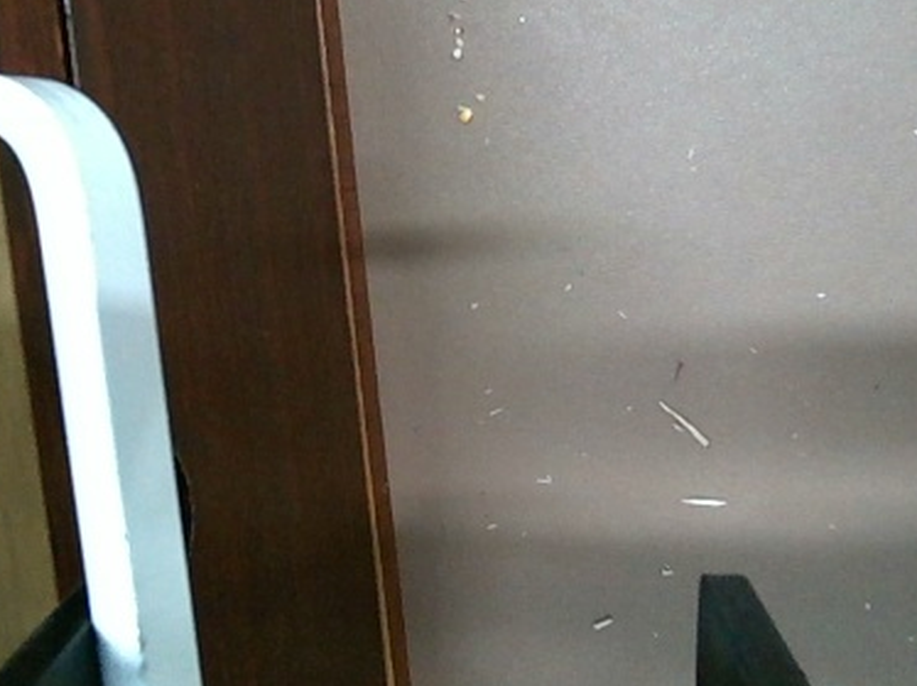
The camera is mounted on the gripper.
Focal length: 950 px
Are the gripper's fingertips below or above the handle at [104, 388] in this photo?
below
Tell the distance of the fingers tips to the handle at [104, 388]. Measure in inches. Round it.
~3 inches
